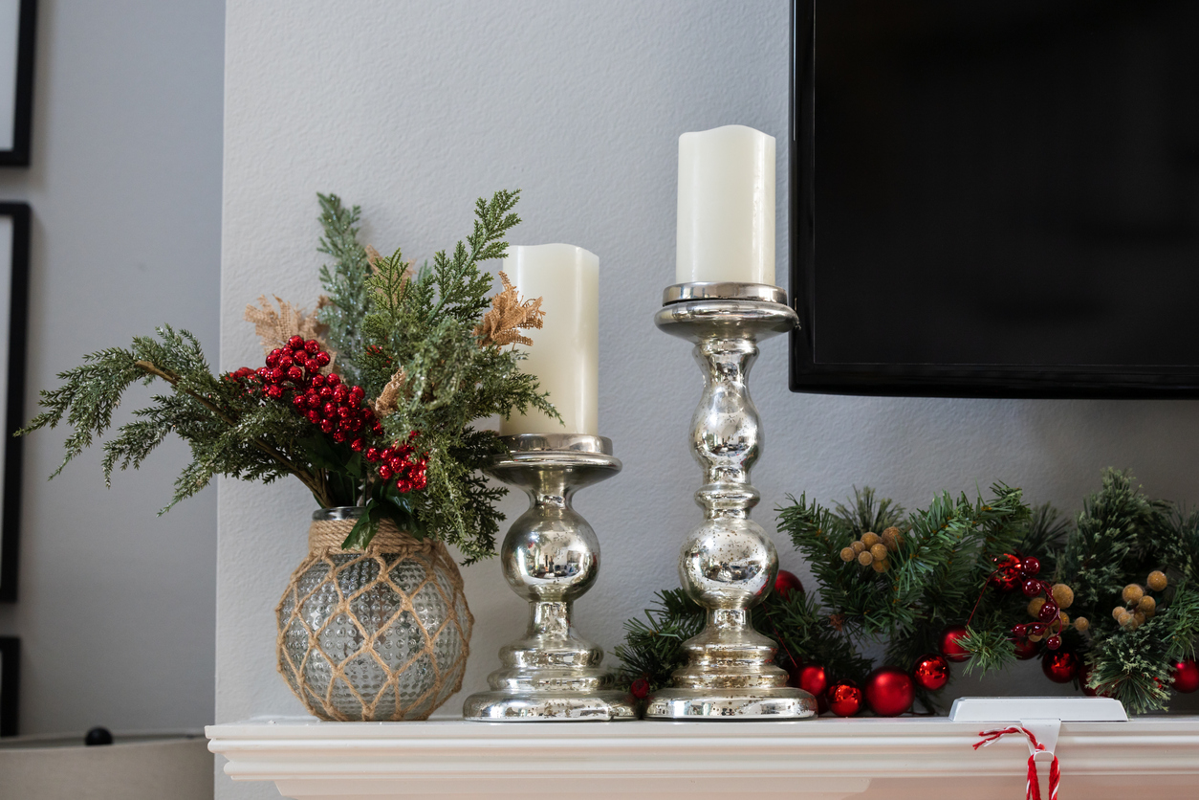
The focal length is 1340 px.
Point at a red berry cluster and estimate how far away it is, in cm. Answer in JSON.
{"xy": [334, 408], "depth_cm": 103.3}
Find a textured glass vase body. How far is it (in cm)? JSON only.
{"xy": [372, 626], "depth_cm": 104.2}
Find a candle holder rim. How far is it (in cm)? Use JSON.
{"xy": [726, 320], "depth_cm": 107.0}
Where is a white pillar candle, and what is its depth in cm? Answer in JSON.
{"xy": [560, 336], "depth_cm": 109.8}
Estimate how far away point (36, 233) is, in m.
1.481
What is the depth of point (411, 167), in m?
1.303
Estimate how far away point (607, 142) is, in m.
1.317
